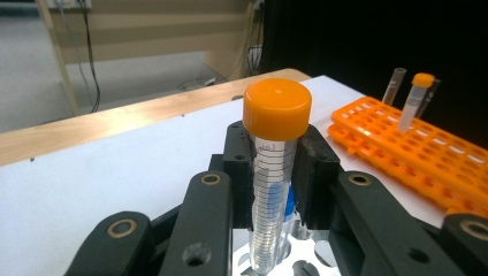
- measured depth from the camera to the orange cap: 78 millimeters
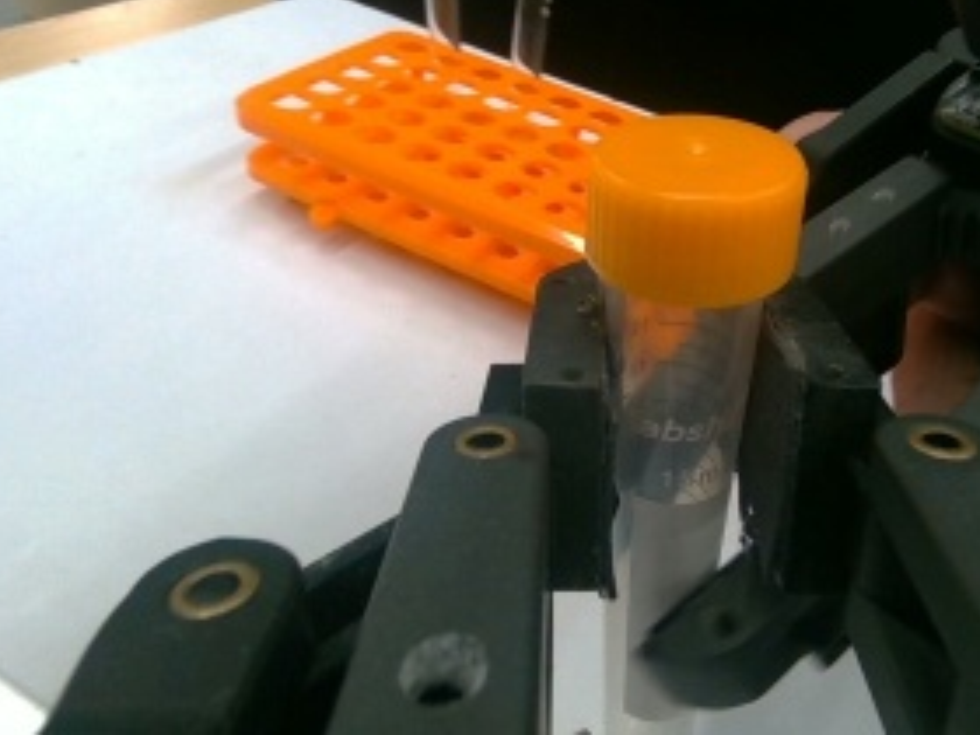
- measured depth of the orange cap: 76 millimeters
